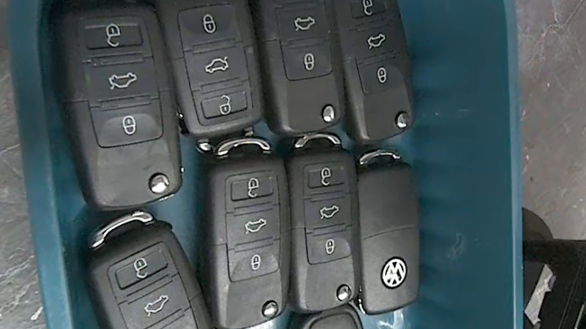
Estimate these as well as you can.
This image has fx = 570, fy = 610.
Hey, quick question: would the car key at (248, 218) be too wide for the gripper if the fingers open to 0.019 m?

Yes.

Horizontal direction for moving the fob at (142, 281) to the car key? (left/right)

Right.

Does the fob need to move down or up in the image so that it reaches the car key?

Up.

